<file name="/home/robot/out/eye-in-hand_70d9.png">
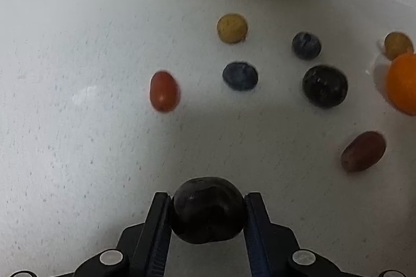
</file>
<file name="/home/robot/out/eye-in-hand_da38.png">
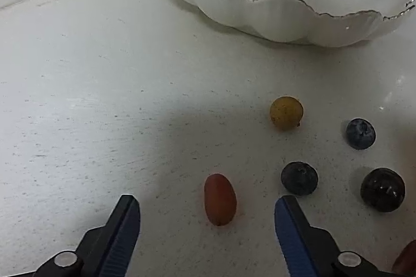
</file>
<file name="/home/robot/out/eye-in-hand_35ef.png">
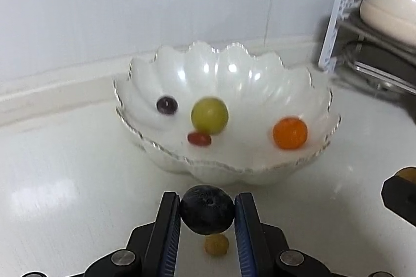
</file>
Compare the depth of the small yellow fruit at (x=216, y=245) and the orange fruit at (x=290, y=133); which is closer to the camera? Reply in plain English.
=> Closer: the small yellow fruit
